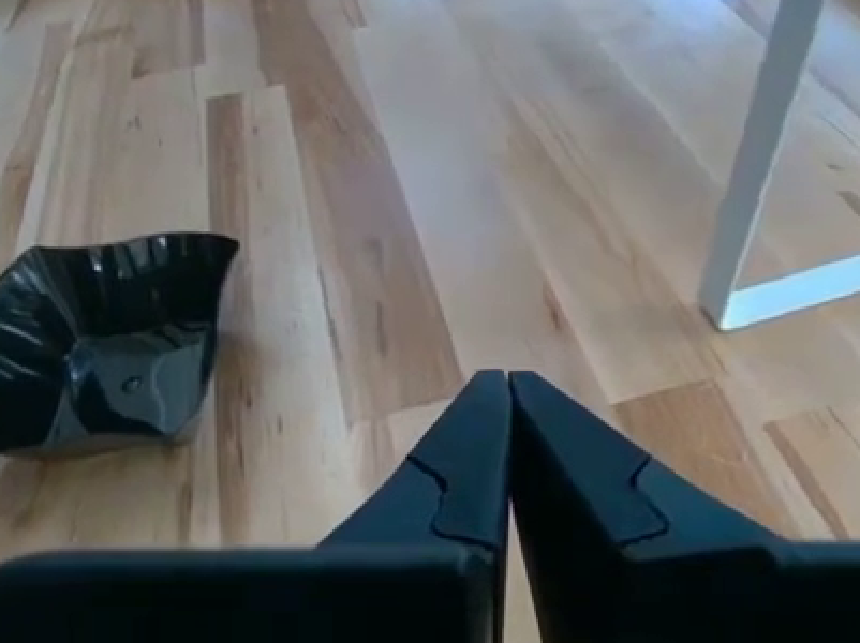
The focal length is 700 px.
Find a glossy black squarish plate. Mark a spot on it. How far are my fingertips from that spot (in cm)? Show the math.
Where the fingertips would meet: at (517, 395), depth ~ 10.9 cm
Glossy black squarish plate: at (84, 365), depth ~ 26.4 cm
Ahead = object depth - fingertip depth = 26.4 - 10.9 = 15.5 cm
Right of the fingertips ~ -14.9 cm
Down from the fingertips ~ 1.5 cm
Distance = sqrt(ahead**2 + right**2 + down**2) = sqrt(15.5**2 + (-14.9)**2 + 1.5**2) = 21.6 cm
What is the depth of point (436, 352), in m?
0.259
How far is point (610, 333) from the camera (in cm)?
25.9
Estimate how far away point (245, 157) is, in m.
0.352
